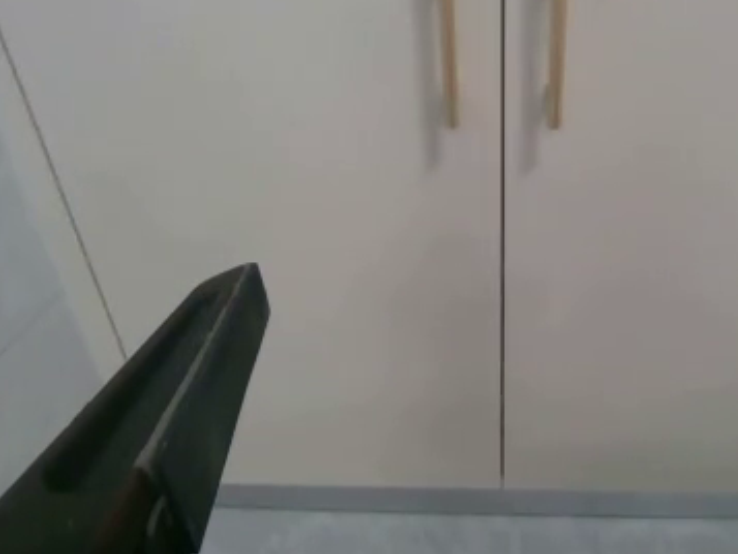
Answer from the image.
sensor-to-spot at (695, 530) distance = 78.8 cm
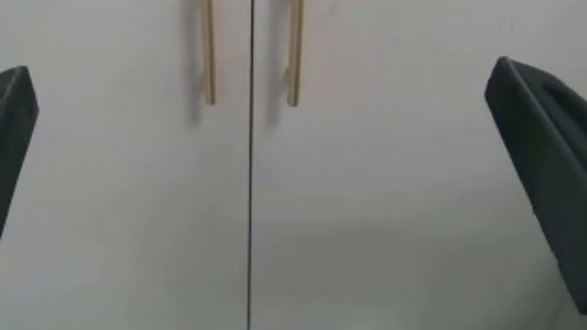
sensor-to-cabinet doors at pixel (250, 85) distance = 61.0 cm
